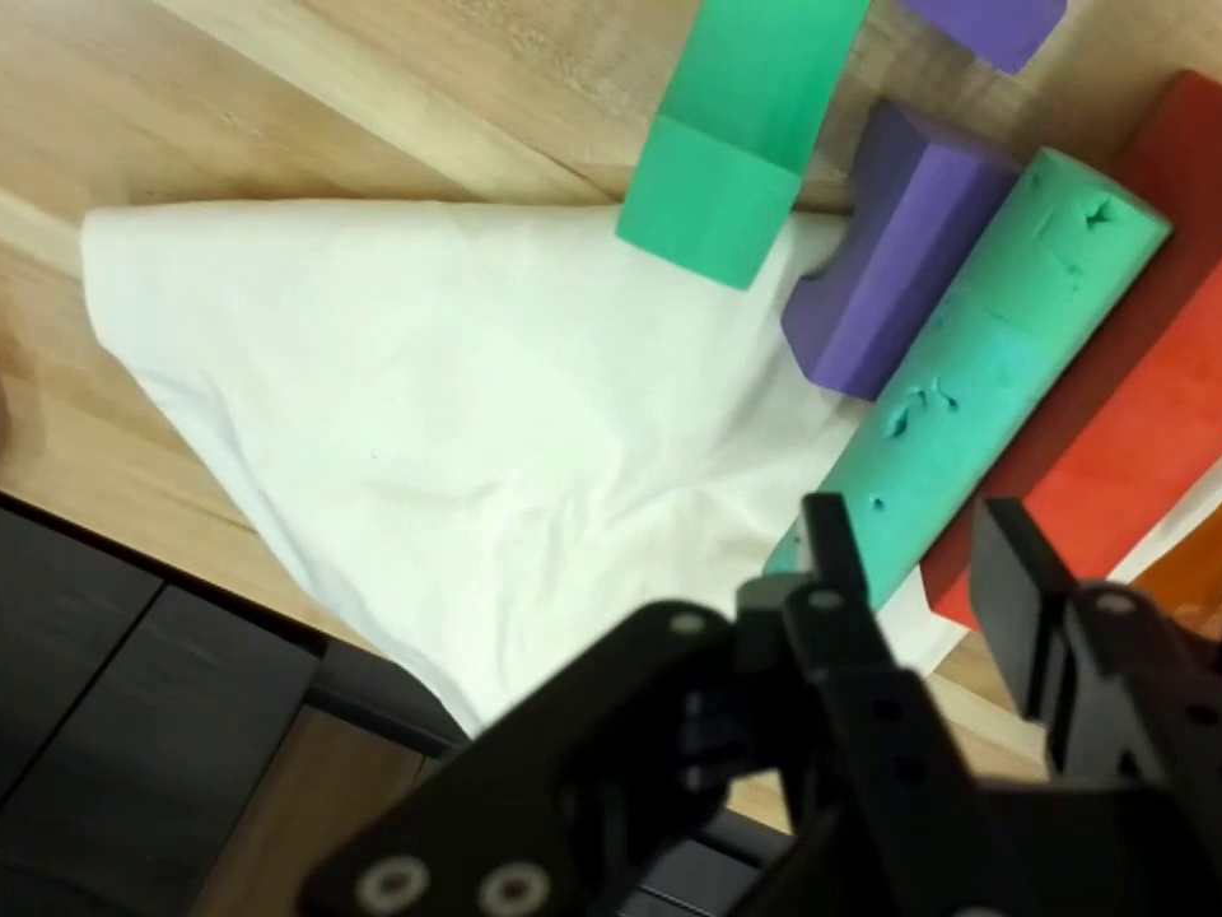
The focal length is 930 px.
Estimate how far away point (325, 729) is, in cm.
236.0
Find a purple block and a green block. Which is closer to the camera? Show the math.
Purple block: pixel (931, 180), depth ≈ 24.1 cm
Green block: pixel (727, 150), depth ≈ 21.7 cm
Comparison: 21.7 < 24.1
Closer: green block
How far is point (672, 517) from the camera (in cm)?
36.3
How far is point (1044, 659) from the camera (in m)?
0.14
